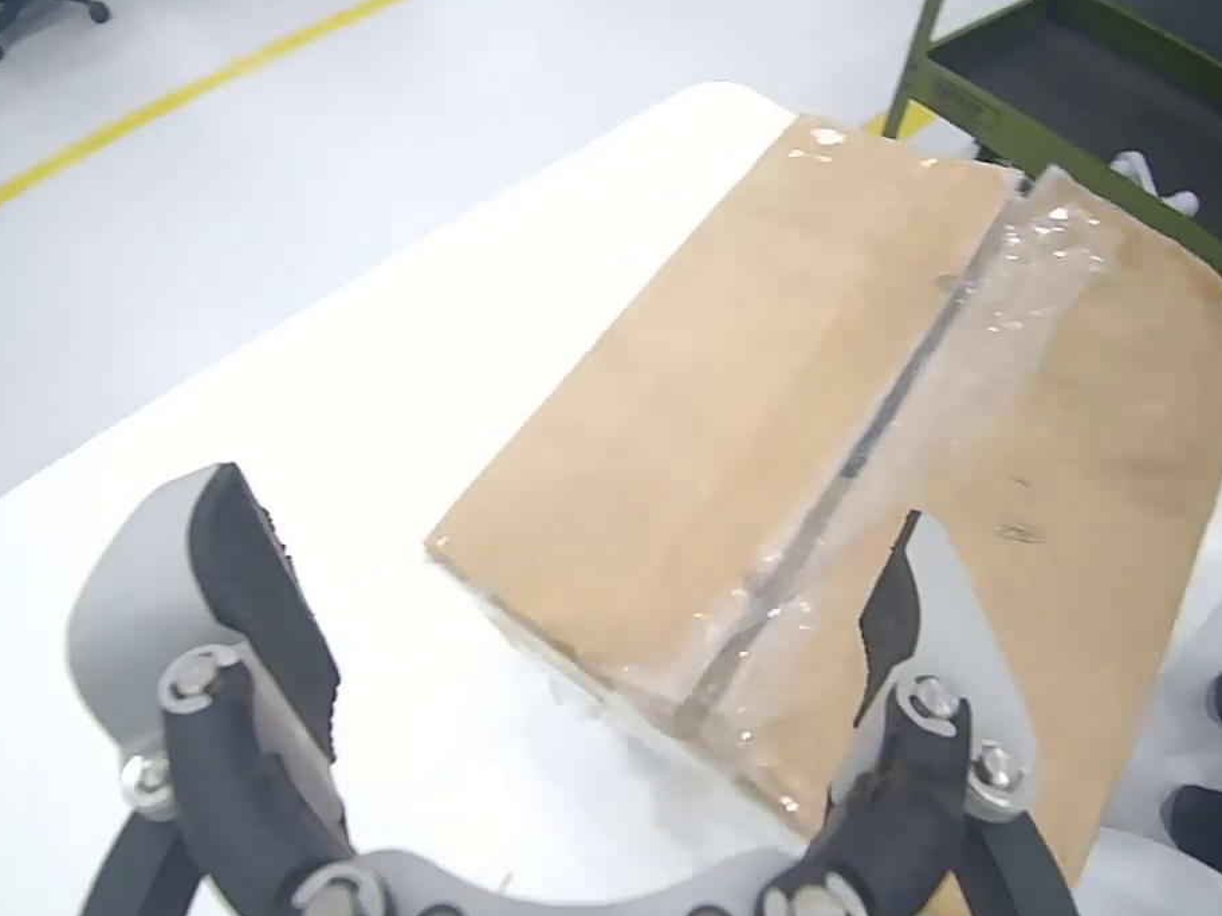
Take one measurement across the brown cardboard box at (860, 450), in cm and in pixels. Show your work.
Actual size ≈ 24.2 cm
Opposite edges: (635, 299), (1162, 654)
Size in pixels = sqrt((1162 - 635)^2 + (654 - 299)^2) = 635 px
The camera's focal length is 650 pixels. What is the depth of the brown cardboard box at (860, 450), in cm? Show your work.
Distance from the camera = focal length * actual size / size in pixels = 650 * 24.2 / 635 = 24.8 cm
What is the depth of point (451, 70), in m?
1.756
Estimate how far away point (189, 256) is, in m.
1.506
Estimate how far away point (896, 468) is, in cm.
24.5
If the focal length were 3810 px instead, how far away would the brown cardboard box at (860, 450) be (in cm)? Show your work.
Distance from the camera = focal length * actual size / size in pixels = 3810 * 24.2 / 635 = 145.2 cm
